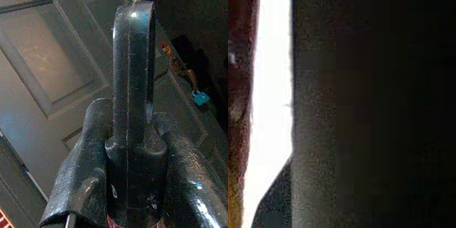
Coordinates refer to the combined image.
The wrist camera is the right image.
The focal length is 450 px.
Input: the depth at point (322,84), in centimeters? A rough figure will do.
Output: 6 cm
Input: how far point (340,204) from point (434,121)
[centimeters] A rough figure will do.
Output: 2 cm
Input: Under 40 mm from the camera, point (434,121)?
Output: no
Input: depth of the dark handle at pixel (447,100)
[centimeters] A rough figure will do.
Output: 6 cm
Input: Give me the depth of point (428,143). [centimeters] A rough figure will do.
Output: 6 cm
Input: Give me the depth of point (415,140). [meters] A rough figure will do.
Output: 0.06 m
